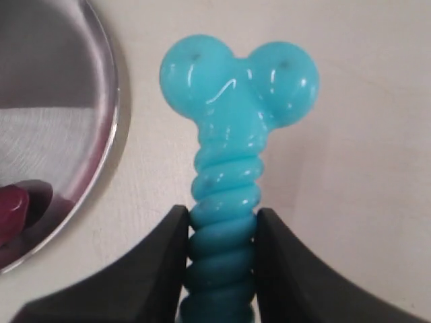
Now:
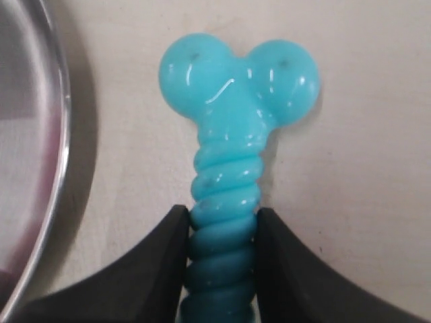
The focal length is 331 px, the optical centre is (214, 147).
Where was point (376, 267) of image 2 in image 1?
[283, 181]
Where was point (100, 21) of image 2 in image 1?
[132, 42]
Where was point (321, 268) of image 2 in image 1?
on the gripper
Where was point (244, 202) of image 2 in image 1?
moved
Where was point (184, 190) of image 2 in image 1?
[180, 141]
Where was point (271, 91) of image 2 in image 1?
moved
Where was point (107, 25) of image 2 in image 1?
[136, 44]
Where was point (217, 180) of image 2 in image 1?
moved
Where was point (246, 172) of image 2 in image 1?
moved
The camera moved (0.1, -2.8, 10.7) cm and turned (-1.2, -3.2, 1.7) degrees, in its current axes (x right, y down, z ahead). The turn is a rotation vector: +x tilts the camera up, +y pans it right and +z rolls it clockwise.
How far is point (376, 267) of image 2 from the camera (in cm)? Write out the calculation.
Match in image 1: (283, 181)
Lens distortion: small
Without the rotation = (283, 181) rotated by (1.2, 3.2, -1.7) degrees = (303, 172)
Shift in y = 172 - 267 = -95 px
Pixels from centre = 172 - 147 = 25 px
Depth = (focal length × move down - pixels from centre × move ahead) / shift = (331 × (-2.8) - 25 × 10.7) / (-95) = (-926.8 - 267.5) / (-95) = -1194.3 / (-95) = 12.6 cm
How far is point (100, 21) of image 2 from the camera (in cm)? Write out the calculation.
Match in image 1: (132, 42)
Lens distortion: small
Without the rotation = (132, 42) rotated by (1.2, 3.2, -1.7) degrees = (148, 38)
Shift in x = 148 - 100 = 48 px
Pixels from centre = 148 - 214 = -66 px
Depth = (focal length × move right - pixels from centre × move ahead) / shift = (331 × 0.1 - (-66) × 10.7) / 48 = (33.1 - (-706.2)) / 48 = 739.3 / 48 = 15.4 cm
